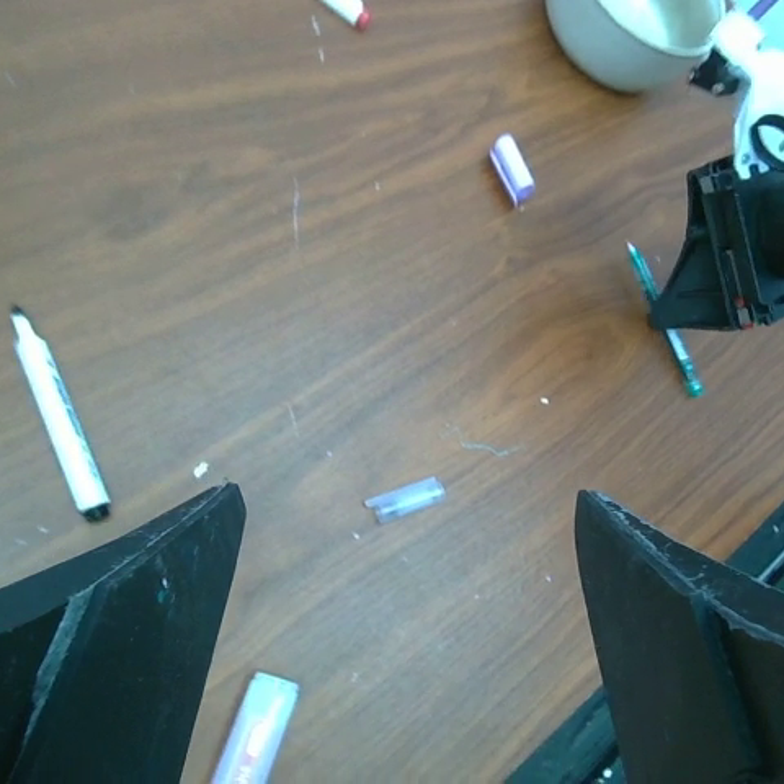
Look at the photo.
Is the pink marker at 253,730 at a distance of less than 10 centimetres from the tips of the gripper fingers?
A: Yes
B: No
Answer: B: No
The pink cap at 510,169, relative to the gripper: left side or right side?
A: left
B: right
Answer: B: right
How far ahead of your fingertips is the pink cap at 510,169, counting only the way the gripper faces?
A: 32 centimetres
B: 68 centimetres
C: 15 centimetres
D: 7 centimetres
Answer: A: 32 centimetres
Estimate how much forward motion is left before the fingertips draw even with the grey cap at 402,497.
A: 12 centimetres
B: 19 centimetres
Answer: A: 12 centimetres
